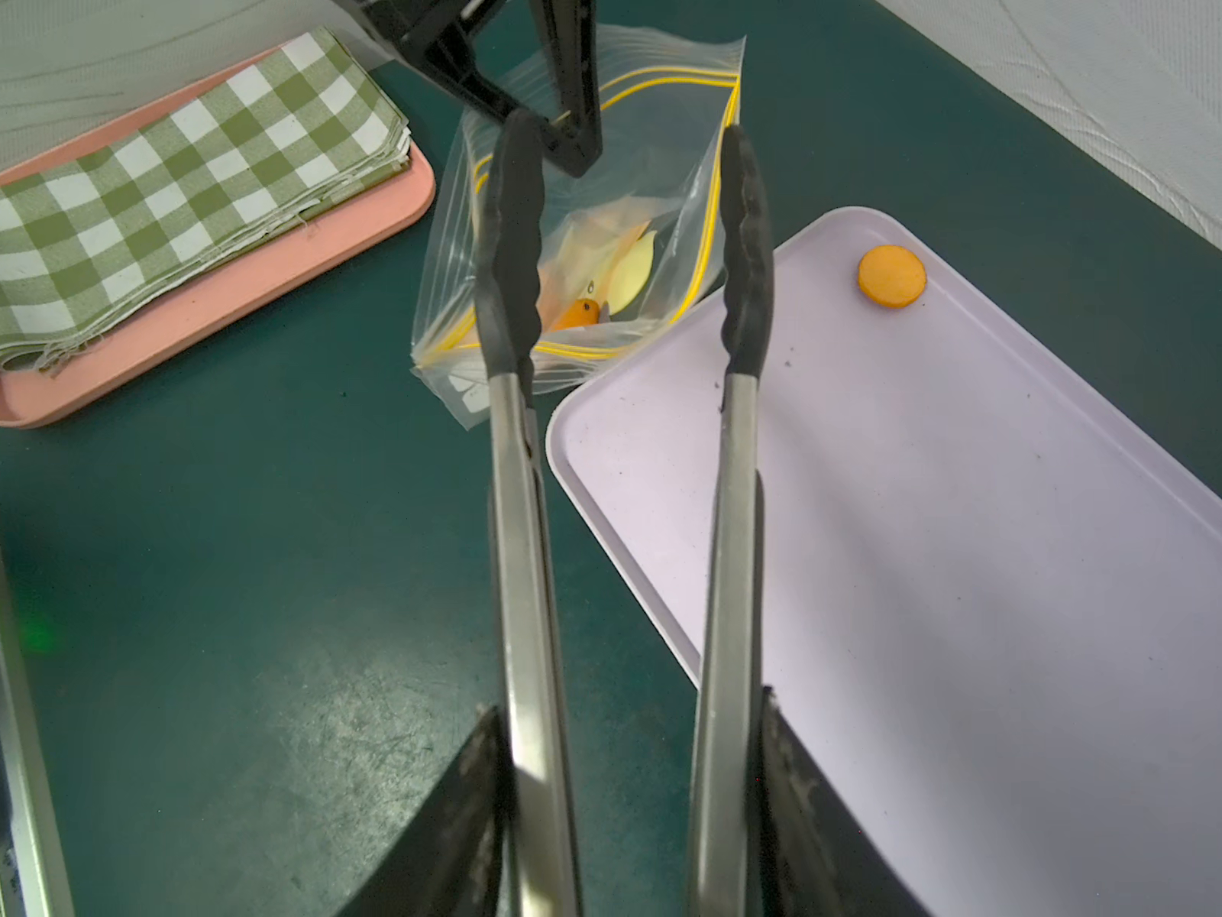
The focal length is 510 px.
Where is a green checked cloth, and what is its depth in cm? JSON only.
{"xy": [88, 237], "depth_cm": 35.8}
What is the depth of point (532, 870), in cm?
6.7
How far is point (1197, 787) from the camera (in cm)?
23.3
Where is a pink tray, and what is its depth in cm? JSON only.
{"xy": [27, 399], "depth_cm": 32.1}
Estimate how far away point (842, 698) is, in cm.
25.2
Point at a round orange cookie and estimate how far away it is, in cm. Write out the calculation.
Pixel: (893, 275)
Edge pixels: (868, 252), (915, 300)
Size in pixels = √((915 - 868)² + (300 - 252)²) = 67 px
Actual size ≈ 4.1 cm
Depth = focal length × actual size / size in pixels = 510 × 4.1 / 67 = 31.2 cm
